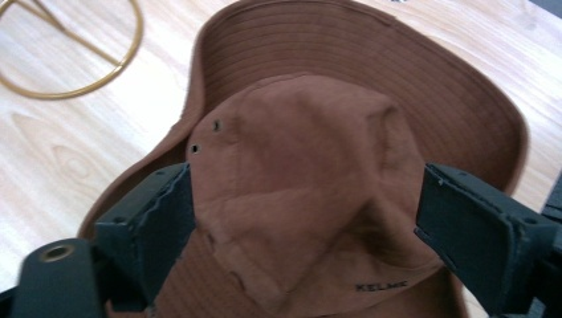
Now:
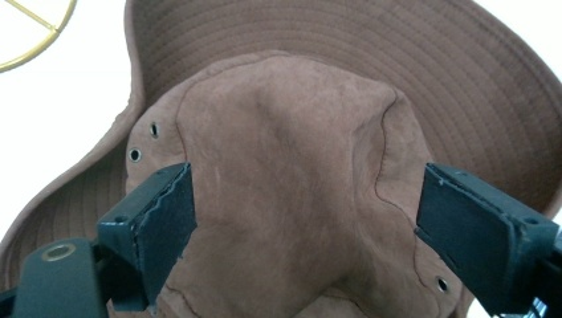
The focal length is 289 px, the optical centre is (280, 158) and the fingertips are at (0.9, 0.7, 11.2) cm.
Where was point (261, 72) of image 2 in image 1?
[298, 83]
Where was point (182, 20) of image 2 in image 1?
[227, 56]
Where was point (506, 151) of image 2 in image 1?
[479, 152]
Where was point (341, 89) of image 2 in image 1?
[355, 93]
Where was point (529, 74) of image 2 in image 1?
[487, 95]
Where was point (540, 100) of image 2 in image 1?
[497, 112]
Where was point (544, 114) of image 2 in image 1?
[501, 122]
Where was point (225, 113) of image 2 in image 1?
[275, 108]
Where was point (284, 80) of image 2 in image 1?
[315, 87]
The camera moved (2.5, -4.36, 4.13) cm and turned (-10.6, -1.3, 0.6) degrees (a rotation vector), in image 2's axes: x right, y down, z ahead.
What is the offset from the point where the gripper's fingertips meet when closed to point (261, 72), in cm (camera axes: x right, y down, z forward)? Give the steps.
Match in image 1: (298, 83)
Lens distortion: small
Without the rotation = (298, 83) rotated by (10.6, 1.3, -0.6) degrees = (305, 22)
Parallax in y = 22 - 72 = -50 px
Pixels from centre = 22 - 158 = -136 px
Depth = (focal length × move down - pixels from centre × move ahead) / parallax = (289 × (-4.36) - (-136) × 4.13) / (-50) = (-1260.04 - (-561.68)) / (-50) = -698.36 / (-50) = 14.0 cm
Right of the camera = (x - centre x) × depth / focal length = (261 - 280) × 14.0 / 289 = -0.9 cm
Down from the camera = (y - centre y) × depth / focal length = (72 - 158) × 14.0 / 289 = -4.2 cm
From the fingertips = (right, down, depth) - fingertips = (-0.9, -4.2, 14.0) - (0.9, 0.7, 11.2) = (-1.8, -4.9, 2.8) cm
Between the fingers? no
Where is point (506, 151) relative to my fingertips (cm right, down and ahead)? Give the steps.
Match in image 1: (479, 152)
Lens distortion: small
Without the rotation = (479, 152) rotated by (10.6, 1.3, -0.6) degrees = (493, 95)
Parallax in y = 95 - 151 = -56 px
Pixels from centre = 95 - 158 = -63 px
Depth = (focal length × move down - pixels from centre × move ahead) / parallax = (289 × (-4.36) - (-63) × 4.13) / (-56) = (-1260.04 - (-260.19)) / (-56) = -999.85 / (-56) = 17.9 cm
Right of the camera ≈ 14.2 cm
Down from the camera ≈ -0.4 cm
From the fingertips = (right, down, depth) - fingertips = (14.2, -0.4, 17.9) - (0.9, 0.7, 11.2) = (13.3, -1.1, 6.7) cm
Between the fingers? no
